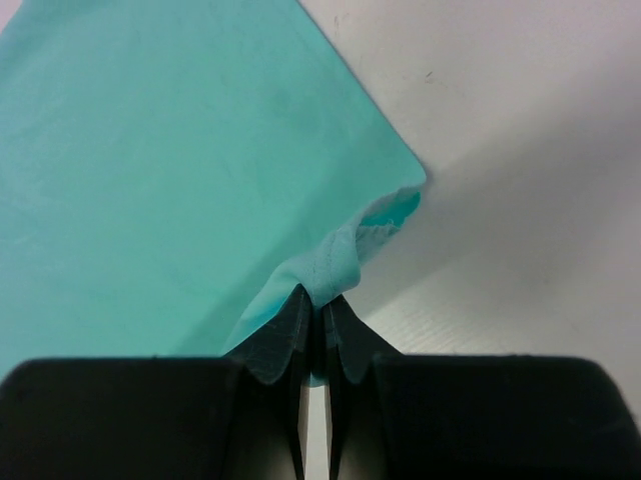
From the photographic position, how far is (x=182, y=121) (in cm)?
27.2

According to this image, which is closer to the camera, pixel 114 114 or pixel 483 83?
pixel 483 83

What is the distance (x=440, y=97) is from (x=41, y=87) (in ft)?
0.979

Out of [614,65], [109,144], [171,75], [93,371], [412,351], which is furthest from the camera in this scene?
[109,144]

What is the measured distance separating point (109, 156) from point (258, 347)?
0.267 m

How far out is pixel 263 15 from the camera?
24.6 centimetres

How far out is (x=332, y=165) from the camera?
246 millimetres

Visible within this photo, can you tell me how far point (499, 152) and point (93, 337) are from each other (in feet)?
1.088

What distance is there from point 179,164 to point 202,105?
0.044m

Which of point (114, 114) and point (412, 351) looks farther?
point (114, 114)

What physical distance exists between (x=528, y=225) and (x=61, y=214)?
33.9 centimetres

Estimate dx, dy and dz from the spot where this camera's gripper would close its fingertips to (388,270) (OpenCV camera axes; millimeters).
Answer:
(46, 1, 96)

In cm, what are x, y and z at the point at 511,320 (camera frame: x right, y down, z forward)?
(11.2, 4.8, 22.9)

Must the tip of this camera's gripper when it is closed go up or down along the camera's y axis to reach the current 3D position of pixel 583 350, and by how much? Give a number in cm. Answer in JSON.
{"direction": "down", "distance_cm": 4.4}

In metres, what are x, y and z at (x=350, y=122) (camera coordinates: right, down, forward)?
(0.019, -0.071, 0.240)

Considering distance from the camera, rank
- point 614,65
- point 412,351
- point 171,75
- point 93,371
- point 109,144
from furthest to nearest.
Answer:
point 109,144 → point 171,75 → point 412,351 → point 614,65 → point 93,371

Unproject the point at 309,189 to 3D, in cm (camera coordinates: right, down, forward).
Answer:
(-0.5, -3.1, 25.3)

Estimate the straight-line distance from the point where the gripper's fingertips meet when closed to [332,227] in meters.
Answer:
0.106

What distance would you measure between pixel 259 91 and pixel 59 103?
16.9 centimetres

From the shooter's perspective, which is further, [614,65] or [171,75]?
[171,75]

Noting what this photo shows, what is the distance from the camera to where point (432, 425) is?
0.030m

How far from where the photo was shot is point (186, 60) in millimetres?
265

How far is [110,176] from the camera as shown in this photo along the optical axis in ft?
0.971

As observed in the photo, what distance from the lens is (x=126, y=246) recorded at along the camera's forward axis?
301 millimetres

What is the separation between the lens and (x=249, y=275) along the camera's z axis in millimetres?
273

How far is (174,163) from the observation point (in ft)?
0.914

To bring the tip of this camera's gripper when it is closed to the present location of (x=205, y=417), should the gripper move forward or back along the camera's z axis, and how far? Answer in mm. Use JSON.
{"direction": "back", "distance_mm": 114}
